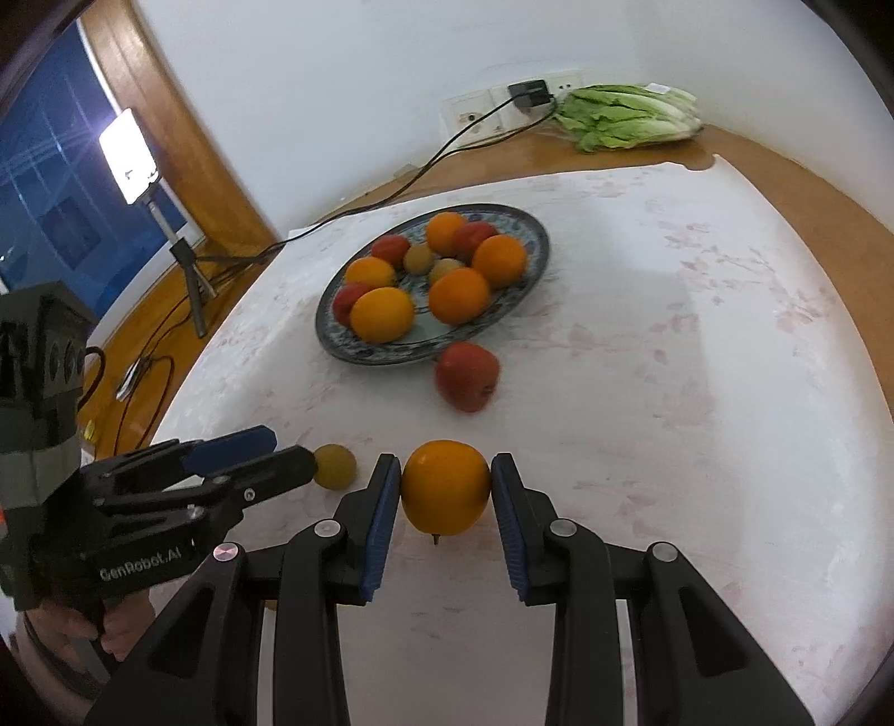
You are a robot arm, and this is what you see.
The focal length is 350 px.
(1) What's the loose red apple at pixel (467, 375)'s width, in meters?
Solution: The real width of the loose red apple at pixel (467, 375) is roughly 0.031 meters.
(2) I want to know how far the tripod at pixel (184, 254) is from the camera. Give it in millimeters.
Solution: The tripod at pixel (184, 254) appears at a camera distance of 384 millimeters.
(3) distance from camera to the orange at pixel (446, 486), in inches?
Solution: The z-distance from the camera to the orange at pixel (446, 486) is 4.3 inches.
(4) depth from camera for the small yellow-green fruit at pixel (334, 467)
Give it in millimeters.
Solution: In camera coordinates, the small yellow-green fruit at pixel (334, 467) has a depth of 158 millimeters.
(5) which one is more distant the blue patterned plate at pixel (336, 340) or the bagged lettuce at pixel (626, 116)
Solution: Of the blue patterned plate at pixel (336, 340) and the bagged lettuce at pixel (626, 116), the more remote from the camera is the bagged lettuce.
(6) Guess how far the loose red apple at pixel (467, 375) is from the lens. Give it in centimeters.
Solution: The loose red apple at pixel (467, 375) lies at roughly 15.3 centimeters from the camera.
